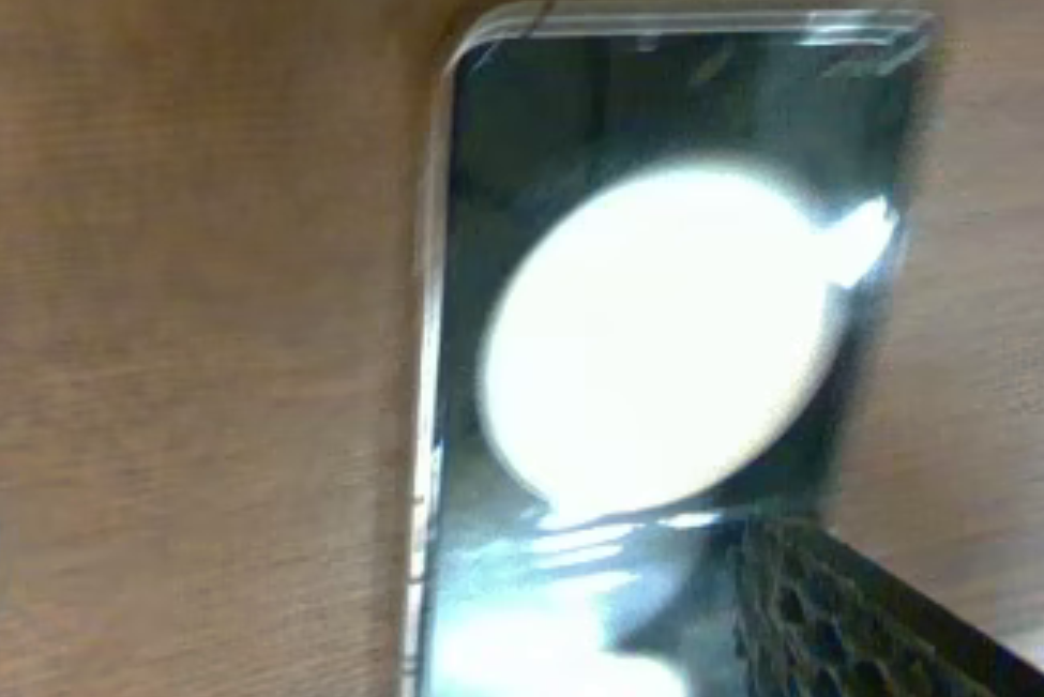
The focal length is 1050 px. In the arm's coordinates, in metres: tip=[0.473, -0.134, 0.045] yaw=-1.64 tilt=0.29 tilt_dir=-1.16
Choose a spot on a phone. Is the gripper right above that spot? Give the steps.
Phone: at (676, 133)
Spot straight below the gripper: (280, 333)
Offset right in the picture ≈ 0.051 m
Offset up in the picture ≈ 0.028 m
Picture right, in the arm's axes = (cos(yaw), sin(yaw)) = (cos(-1.64), sin(-1.64)) = (-0.069, -0.998)
Picture up, in the arm's axes = (-sin(yaw), cos(yaw)) = (0.998, -0.069)
Move = offset right * picture right + offset up * picture up = 0.051 * (-0.069, -0.998) + 0.028 * (0.998, -0.069) = (0.024, -0.053) m
Target = tip + move = (0.473, -0.134) + (0.024, -0.053) = (0.497, -0.187) m
Length of the move = sqrt(0.024^2 + (-0.053)^2) = 0.058 m
Lined up (within 0.02 m)? 0.058 >= 0.02, so no
